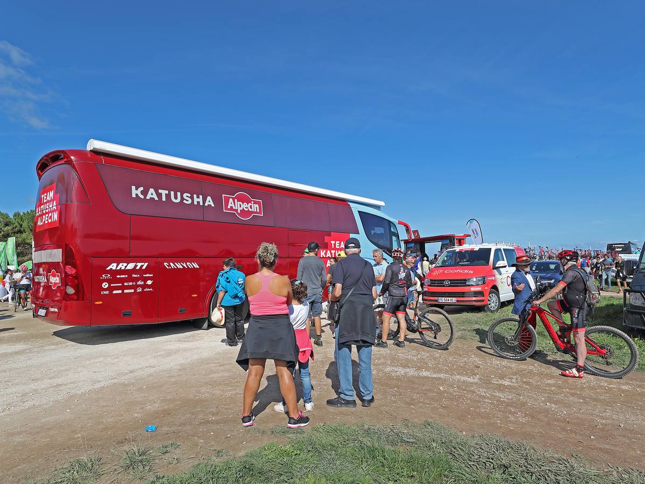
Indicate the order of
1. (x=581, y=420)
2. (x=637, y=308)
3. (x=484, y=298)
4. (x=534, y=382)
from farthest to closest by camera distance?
(x=484, y=298)
(x=637, y=308)
(x=534, y=382)
(x=581, y=420)

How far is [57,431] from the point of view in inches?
165

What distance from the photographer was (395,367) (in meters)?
6.43

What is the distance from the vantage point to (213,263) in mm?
9702

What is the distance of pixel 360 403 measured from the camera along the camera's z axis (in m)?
4.83

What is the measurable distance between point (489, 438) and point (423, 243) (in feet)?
63.6

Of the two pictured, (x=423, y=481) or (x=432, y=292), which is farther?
(x=432, y=292)

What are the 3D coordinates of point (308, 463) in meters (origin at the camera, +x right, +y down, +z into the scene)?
(-0.11, 1.77, 3.17)

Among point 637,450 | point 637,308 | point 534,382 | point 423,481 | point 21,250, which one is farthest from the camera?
point 21,250

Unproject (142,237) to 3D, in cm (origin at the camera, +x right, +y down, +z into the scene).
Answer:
(-383, -8, 850)

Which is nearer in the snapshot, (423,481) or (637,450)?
(423,481)

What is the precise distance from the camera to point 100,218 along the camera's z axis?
797cm

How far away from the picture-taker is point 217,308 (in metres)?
7.14

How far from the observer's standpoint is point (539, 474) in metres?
3.06

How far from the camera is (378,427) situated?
3.96m

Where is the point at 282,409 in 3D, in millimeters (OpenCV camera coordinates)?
(-452, 1899, 4496)

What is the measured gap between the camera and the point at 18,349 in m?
8.40

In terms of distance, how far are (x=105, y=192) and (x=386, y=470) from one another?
7.56 metres

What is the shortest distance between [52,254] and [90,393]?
402 cm

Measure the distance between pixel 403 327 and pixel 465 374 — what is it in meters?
1.73

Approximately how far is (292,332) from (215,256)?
20.3ft

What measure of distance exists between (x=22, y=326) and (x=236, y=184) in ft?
24.5
